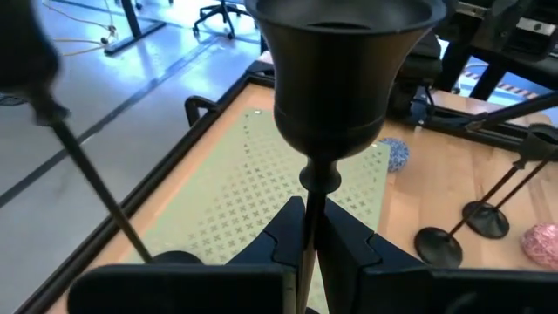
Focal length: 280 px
Query: Could you check if the black candle stick holder near <344, 61> is closer to the camera than 10 centimetres? Return a boolean.
Result: True
Query: I'm wondering how far the black candle stick holder near <344, 61> is from the surface at <170, 61>. I need it in cm.
Result: 276.9 centimetres
Query: Depth of the surface at <3, 142> from the viewer? I need it in cm.
Result: 174.2 centimetres
Query: Depth to the surface at <411, 270>, please. I need it in cm.
Result: 4.0 centimetres
Query: depth of the surface at <125, 51>
I need it in cm.
Result: 259.7 centimetres
Query: What's the distance to the surface at <137, 106> from the camera position? I need it in cm.
Result: 203.1 centimetres
